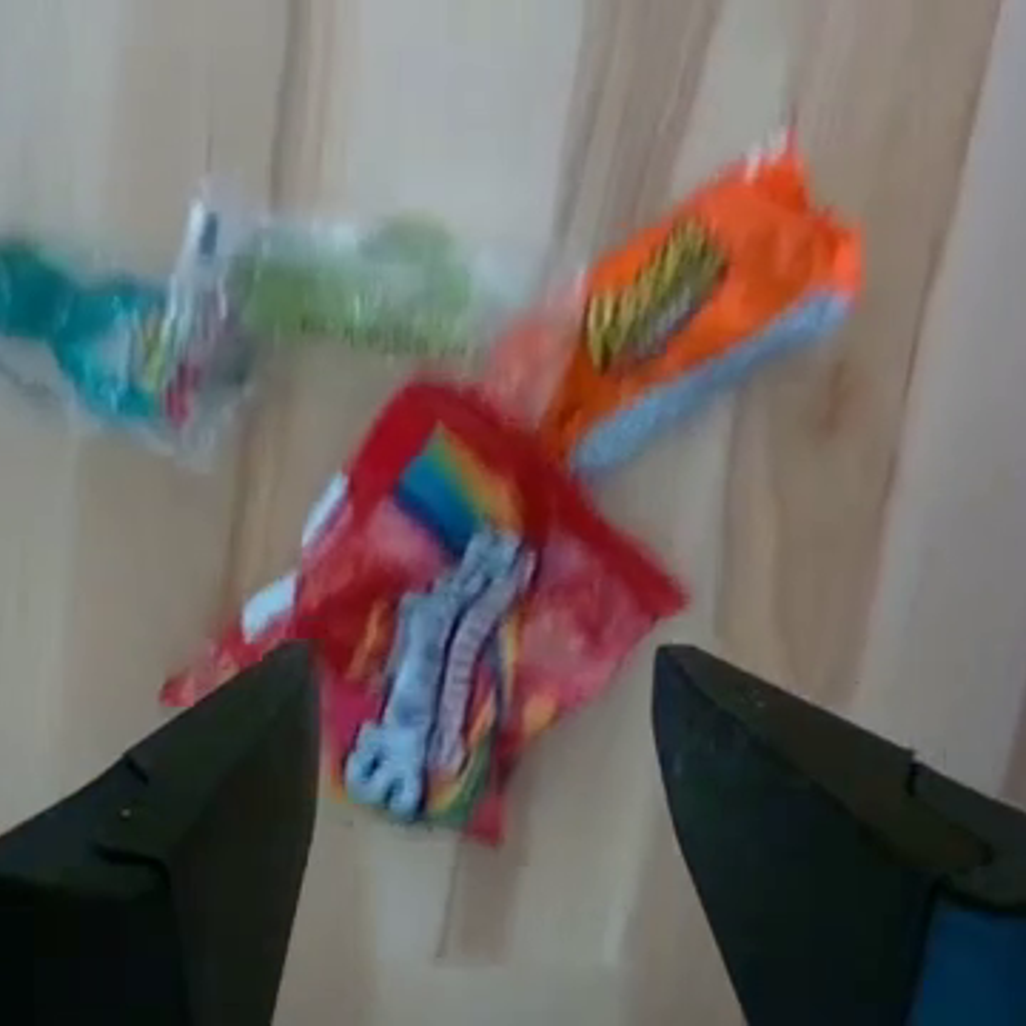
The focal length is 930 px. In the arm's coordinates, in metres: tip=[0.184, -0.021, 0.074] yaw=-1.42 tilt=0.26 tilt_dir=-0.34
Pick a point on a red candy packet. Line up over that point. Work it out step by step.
Red candy packet: at (471, 599)
Spot straight below the gripper: (420, 585)
Gap right in the picture ≈ 0.010 m
Gap up in the picture ≈ -0.003 m
Picture right, in the arm's axes = (cos(yaw), sin(yaw)) = (cos(-1.42), sin(-1.42)) = (0.150, -0.989)
Picture up, in the arm's axes = (-sin(yaw), cos(yaw)) = (0.989, 0.150)
Move = gap right × picture right + gap up × picture up = 0.010 × (0.150, -0.989) + (-0.003) × (0.989, 0.150) = (-0.001, -0.010) m
New position = tip + move = (0.184, -0.021) + (-0.001, -0.010) = (0.183, -0.031) m
Length of the move = √((-0.001)² + (-0.010)²) = 0.010 m
Lined up to begin with (within 0.02 m)? 0.010 < 0.02, so yes
